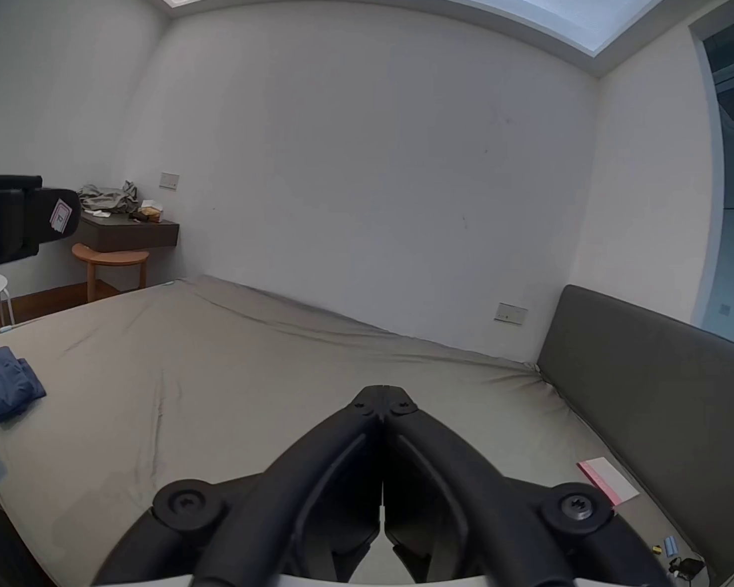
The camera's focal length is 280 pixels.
[request] How far into the scene is the point at (623, 195), counting from the camera, in centimetres?
[reply] Around 90.7 centimetres.
[request] Along the viewing direction, how far away is the point at (591, 164), in centimetres?
[reply] Around 115.1 centimetres.
[request] Which object has the greater depth, the point at (472, 89) or the point at (475, 416)?
[reply] The point at (472, 89).
